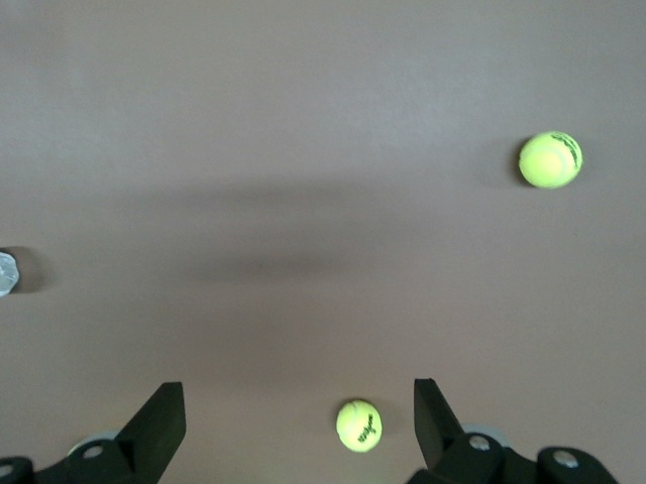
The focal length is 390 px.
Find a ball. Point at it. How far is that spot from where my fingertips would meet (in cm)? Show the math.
Where the fingertips would meet: at (299, 385), depth: about 16.4 cm
Ball: at (550, 163), depth: about 45.4 cm
Forward = object depth - fingertip depth = 45.4 - 16.4 = 29.0 cm
Right of the fingertips: about 27.5 cm
Down from the fingertips: about -15.3 cm
Distance = sqrt(forward^2 + right^2 + down^2) = sqrt(29.0^2 + 27.5^2 + (-15.3)^2) = 42.8 cm
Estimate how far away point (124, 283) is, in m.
0.599
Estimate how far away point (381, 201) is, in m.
0.537
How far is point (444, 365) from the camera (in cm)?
59.0
